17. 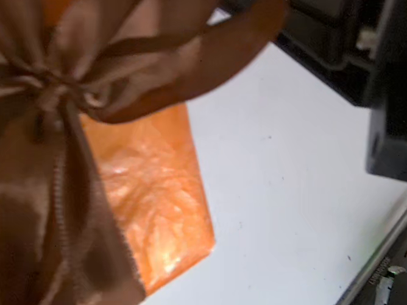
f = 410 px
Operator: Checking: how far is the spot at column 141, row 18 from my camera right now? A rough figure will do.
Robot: Roughly 11 centimeters
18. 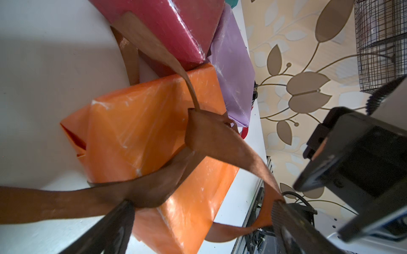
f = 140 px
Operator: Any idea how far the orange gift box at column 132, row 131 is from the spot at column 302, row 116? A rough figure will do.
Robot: Roughly 68 centimeters
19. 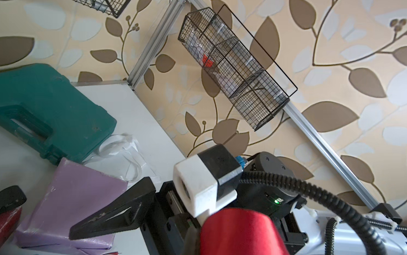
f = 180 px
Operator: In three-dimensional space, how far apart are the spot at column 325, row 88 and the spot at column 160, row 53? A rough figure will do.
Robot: Roughly 62 centimeters
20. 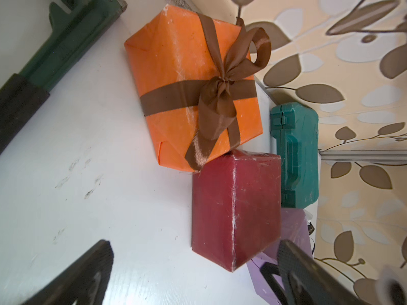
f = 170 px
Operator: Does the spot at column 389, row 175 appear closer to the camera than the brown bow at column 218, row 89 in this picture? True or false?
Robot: False
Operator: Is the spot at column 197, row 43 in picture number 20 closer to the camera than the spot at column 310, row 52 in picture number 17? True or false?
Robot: False
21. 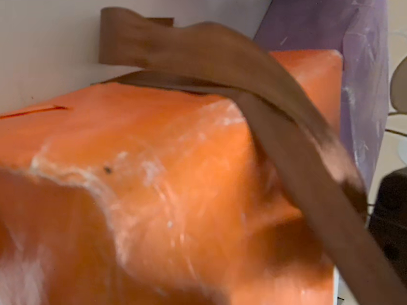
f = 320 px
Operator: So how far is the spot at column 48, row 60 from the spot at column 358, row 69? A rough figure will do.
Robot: Roughly 19 centimeters
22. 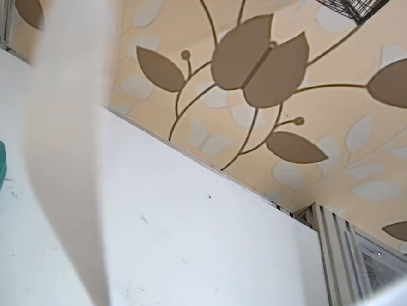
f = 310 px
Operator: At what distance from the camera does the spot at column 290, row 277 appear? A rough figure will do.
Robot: Roughly 53 centimeters
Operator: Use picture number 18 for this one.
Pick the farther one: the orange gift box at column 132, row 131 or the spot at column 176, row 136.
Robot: The spot at column 176, row 136
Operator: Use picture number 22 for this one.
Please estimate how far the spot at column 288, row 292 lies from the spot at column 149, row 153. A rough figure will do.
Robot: Roughly 29 centimeters
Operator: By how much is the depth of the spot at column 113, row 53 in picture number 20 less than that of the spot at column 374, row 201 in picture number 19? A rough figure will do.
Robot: 39 centimeters
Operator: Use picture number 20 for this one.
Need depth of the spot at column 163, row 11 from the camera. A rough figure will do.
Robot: Roughly 14 centimeters
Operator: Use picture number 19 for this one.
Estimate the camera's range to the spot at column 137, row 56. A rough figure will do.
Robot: Roughly 76 centimeters
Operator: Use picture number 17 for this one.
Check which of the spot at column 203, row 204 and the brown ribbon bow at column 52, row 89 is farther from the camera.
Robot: The spot at column 203, row 204
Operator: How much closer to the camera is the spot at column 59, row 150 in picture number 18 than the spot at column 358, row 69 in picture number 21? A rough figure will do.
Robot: 13 centimeters
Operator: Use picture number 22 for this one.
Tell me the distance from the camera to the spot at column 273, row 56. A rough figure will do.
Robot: Roughly 55 centimeters
